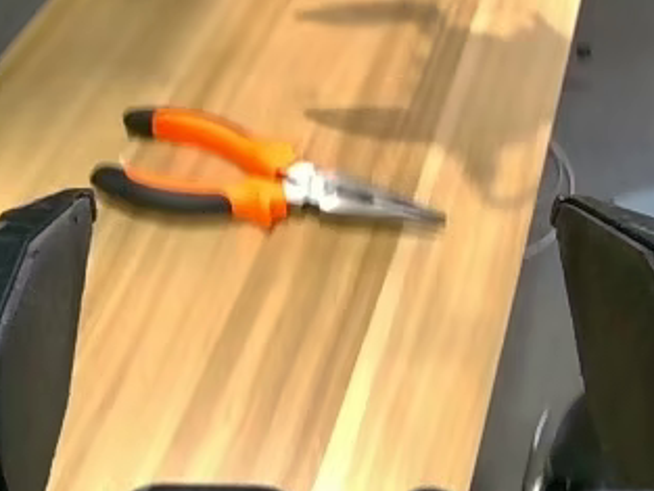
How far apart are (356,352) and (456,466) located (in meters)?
0.059

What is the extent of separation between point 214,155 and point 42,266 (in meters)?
0.300

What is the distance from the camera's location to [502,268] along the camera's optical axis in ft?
1.203

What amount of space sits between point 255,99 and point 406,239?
0.365 ft

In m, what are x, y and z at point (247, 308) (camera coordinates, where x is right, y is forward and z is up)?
(-0.034, 0.352, -0.026)

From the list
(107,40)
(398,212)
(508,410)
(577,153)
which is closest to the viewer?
(398,212)

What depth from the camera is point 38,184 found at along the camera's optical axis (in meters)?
0.385

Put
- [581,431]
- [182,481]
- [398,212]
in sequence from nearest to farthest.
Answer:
[182,481] < [398,212] < [581,431]

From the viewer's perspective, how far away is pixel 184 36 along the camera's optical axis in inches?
17.45

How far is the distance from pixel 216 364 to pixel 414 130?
0.155 m

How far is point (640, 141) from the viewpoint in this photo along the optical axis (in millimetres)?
1223

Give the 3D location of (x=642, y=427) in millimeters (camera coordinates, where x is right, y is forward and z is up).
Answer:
(37, 101, -21)

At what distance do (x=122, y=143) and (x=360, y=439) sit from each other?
186mm

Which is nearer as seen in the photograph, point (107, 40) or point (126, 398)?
point (126, 398)

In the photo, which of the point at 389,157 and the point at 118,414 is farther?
the point at 389,157

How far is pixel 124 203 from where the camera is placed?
374 millimetres

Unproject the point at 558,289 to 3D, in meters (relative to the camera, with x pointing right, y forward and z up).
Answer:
(0.283, 1.045, -0.052)

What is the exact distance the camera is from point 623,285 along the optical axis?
0.108m

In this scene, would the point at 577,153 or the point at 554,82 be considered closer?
the point at 554,82

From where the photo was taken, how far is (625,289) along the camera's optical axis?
0.352ft

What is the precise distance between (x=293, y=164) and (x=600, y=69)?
1052 mm

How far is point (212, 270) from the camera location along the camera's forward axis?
0.362m

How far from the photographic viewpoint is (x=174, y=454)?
1.040 ft
